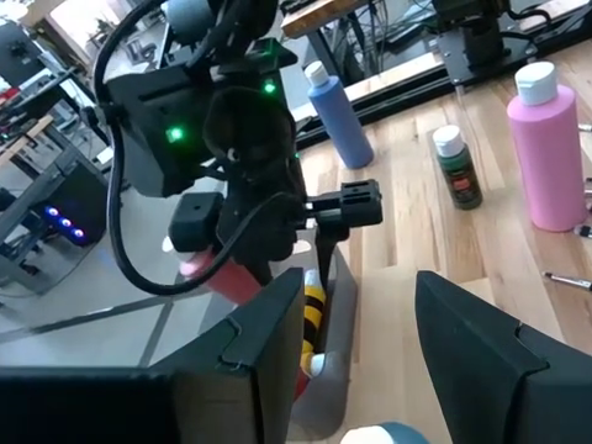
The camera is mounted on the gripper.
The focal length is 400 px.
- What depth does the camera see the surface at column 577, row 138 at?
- 31.0 centimeters, roughly.
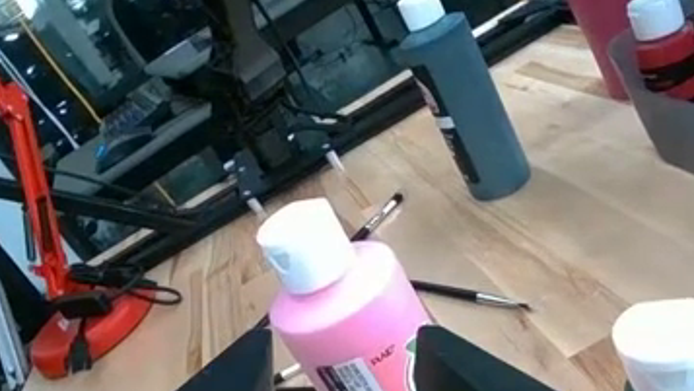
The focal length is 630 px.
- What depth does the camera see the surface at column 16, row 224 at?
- 72.6 centimeters, roughly.
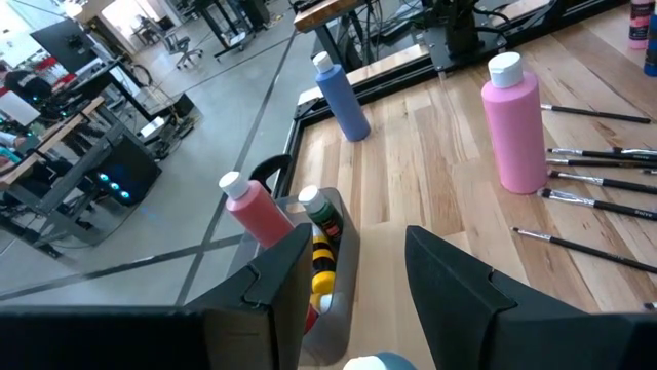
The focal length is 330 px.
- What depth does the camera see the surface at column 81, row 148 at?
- 329.1 centimeters, roughly.
